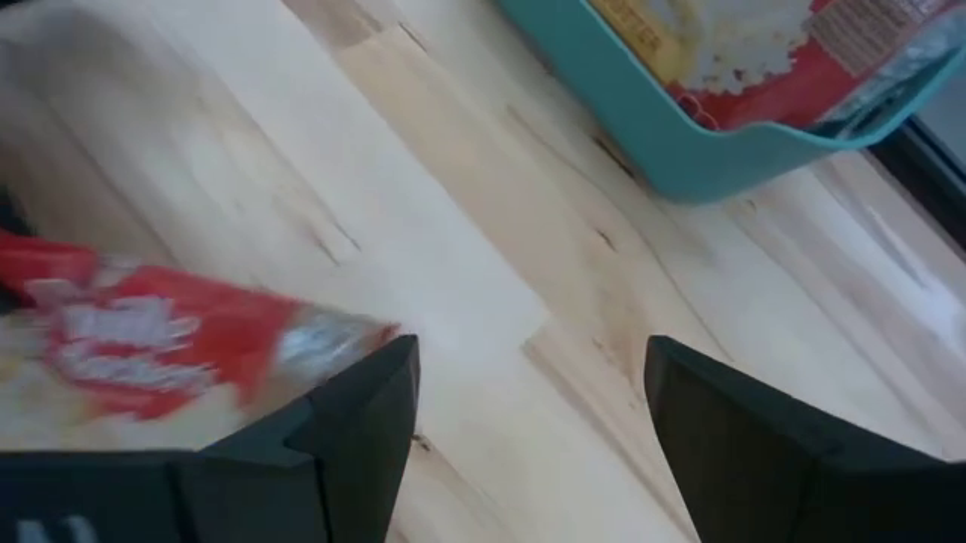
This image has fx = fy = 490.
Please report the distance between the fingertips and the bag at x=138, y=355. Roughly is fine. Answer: 14 cm
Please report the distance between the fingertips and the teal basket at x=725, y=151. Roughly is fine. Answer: 14 cm
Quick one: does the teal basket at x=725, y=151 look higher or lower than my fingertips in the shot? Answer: higher
